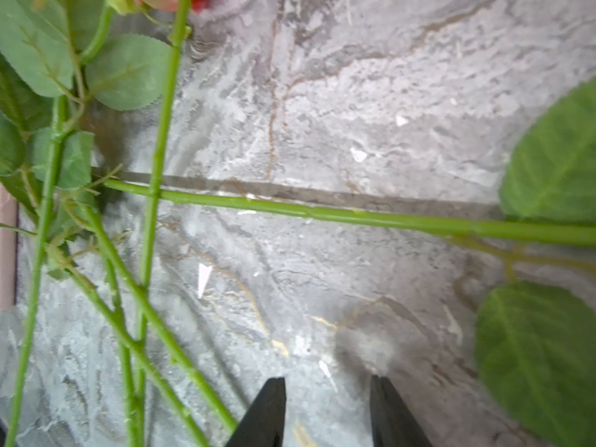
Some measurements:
If objects were handed over in order from the top of the image to the bottom, which of the green stem at x=105, y=19 or the smooth stem at x=57, y=113 would be handed over last? The smooth stem
Hit the green stem at x=105, y=19 sideways toward the farthest side edge of the frame. Which way is that, left or right? Right
Of the left or right border of the picture, which does the green stem at x=105, y=19 sit away from? Right
